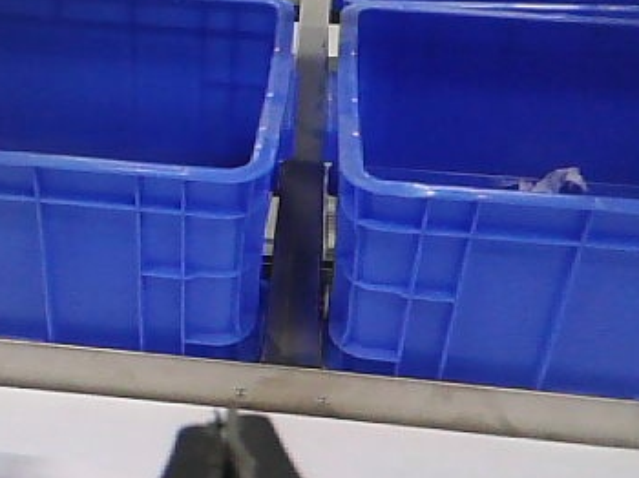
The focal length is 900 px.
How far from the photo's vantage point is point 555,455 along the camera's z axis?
1.968 ft

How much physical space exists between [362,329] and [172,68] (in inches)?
13.69

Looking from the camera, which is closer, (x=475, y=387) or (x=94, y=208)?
(x=94, y=208)

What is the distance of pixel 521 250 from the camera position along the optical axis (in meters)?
0.549

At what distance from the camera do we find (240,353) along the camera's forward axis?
61.7 cm

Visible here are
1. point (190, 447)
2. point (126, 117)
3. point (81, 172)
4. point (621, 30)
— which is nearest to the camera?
point (190, 447)

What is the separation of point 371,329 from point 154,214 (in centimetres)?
16.0

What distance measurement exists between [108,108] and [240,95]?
127 mm

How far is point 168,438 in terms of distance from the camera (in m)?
0.573

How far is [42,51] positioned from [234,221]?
368 millimetres

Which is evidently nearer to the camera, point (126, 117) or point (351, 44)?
point (351, 44)

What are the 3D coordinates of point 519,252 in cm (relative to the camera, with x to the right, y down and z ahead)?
(11.7, 0.8, 55.0)

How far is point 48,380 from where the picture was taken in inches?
24.00

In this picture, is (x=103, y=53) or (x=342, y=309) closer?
(x=342, y=309)

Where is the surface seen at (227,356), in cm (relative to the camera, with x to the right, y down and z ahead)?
(-6.3, 8.1, 61.5)

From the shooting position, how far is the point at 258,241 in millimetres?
583

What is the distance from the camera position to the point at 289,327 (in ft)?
2.066

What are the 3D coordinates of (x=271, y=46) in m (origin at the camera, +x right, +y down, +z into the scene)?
(-0.043, -0.171, 0.799)

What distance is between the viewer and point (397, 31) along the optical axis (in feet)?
2.569

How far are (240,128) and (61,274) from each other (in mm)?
310

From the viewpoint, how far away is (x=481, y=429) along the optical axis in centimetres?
61.5

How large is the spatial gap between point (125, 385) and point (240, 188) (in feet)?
0.576

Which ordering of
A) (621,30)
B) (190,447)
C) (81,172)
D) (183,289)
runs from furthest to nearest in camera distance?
1. (621,30)
2. (183,289)
3. (81,172)
4. (190,447)
